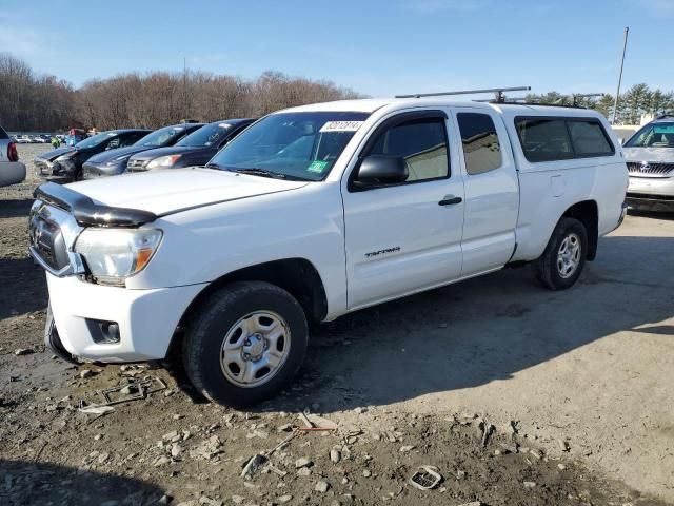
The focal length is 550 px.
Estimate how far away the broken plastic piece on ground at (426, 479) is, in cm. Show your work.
Opposite edges: (409, 479), (442, 478)
Physical span ≈ 16.5 cm
Span in the image = √((442 - 409)² + (479 - 478)²) = 33 px
Distance = focal length · physical span / span in the image = 550 · 16.5 / 33 = 275.0 cm
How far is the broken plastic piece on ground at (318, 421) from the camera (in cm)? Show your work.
Opposite edges: (301, 421), (337, 423)
Physical span ≈ 21.0 cm
Span in the image = √((337 - 301)² + (423 - 421)²) = 36 px
Distance = focal length · physical span / span in the image = 550 · 21.0 / 36 = 320.8 cm
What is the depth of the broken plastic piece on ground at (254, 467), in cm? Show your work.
Opposite edges: (263, 453), (241, 477)
Physical span ≈ 16.6 cm
Span in the image = √((263 - 241)² + (477 - 453)²) = 33 px
Distance = focal length · physical span / span in the image = 550 · 16.6 / 33 = 276.7 cm
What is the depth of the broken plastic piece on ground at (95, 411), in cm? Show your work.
Opposite edges: (77, 409), (114, 409)
Physical span ≈ 22.5 cm
Span in the image = 114 - 77 = 37 px
Distance = focal length · physical span / span in the image = 550 · 22.5 / 37 = 334.5 cm
